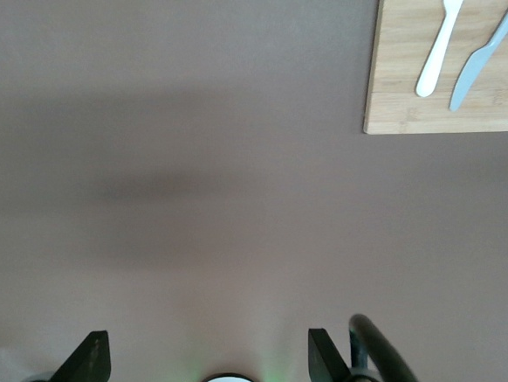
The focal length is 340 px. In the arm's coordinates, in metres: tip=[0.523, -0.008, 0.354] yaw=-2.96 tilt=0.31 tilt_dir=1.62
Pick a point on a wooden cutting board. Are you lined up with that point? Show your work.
Wooden cutting board: at (408, 26)
Going straight down, the gripper lands at: (230, 152)
Gap right in the picture: about 0.219 m
Gap up in the picture: about 0.157 m
Picture right, in the arm's axes = (cos(yaw), sin(yaw)) = (cos(-2.96), sin(-2.96)) = (-0.984, -0.181)
Picture up, in the arm's axes = (-sin(yaw), cos(yaw)) = (0.181, -0.984)
Move = gap right * picture right + gap up * picture up = 0.219 * (-0.984, -0.181) + 0.157 * (0.181, -0.984) = (-0.187, -0.194) m
New position = tip + move = (0.523, -0.008) + (-0.187, -0.194) = (0.336, -0.202) m
Distance to move = sqrt((-0.187)^2 + (-0.194)^2) = 0.269 m
Lined up (within 0.02 m)? 0.269 >= 0.02, so no
